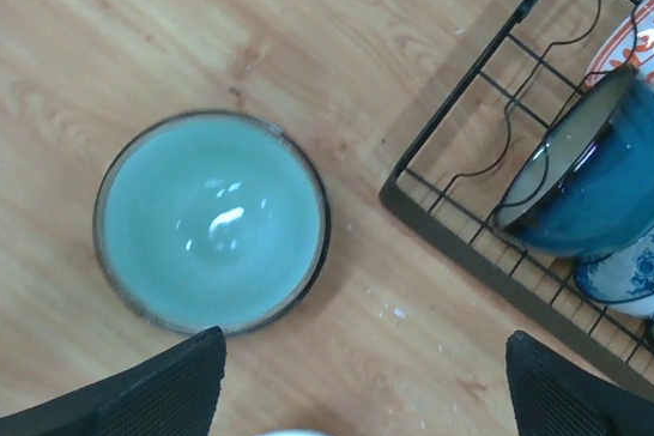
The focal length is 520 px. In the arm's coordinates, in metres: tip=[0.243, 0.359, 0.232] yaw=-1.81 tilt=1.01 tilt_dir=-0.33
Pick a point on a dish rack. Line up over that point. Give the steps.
Dish rack: pixel (521, 86)
Going straight down, the gripper lands at: (335, 341)
Error right in the picture ≈ 0.138 m
Error up in the picture ≈ 0.190 m
Picture right, in the arm's axes = (cos(yaw), sin(yaw)) = (cos(-1.81), sin(-1.81)) = (-0.237, -0.972)
Picture up, in the arm's axes = (-sin(yaw), cos(yaw)) = (0.972, -0.237)
Move = error right * picture right + error up * picture up = 0.138 * (-0.237, -0.972) + 0.190 * (0.972, -0.237) = (0.152, -0.179) m
New position = tip + move = (0.243, 0.359) + (0.152, -0.179) = (0.395, 0.180) m
Length of the move = sqrt(0.152^2 + (-0.179)^2) = 0.235 m
Lined up to begin with (within 0.02 m)? 0.235 >= 0.02, so no
